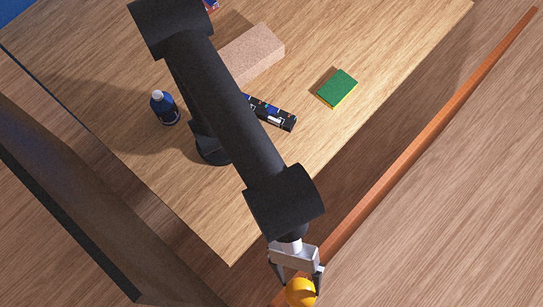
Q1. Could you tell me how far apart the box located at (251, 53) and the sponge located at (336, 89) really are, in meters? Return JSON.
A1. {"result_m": 0.3}

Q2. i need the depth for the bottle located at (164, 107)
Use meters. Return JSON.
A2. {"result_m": 1.4}

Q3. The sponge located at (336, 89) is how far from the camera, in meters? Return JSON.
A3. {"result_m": 1.5}

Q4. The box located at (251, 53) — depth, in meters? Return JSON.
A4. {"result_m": 1.5}

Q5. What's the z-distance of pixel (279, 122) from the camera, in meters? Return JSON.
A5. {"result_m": 1.4}

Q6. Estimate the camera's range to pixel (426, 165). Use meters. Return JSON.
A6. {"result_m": 2.3}

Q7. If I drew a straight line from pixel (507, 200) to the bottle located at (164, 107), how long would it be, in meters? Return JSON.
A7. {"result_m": 1.7}

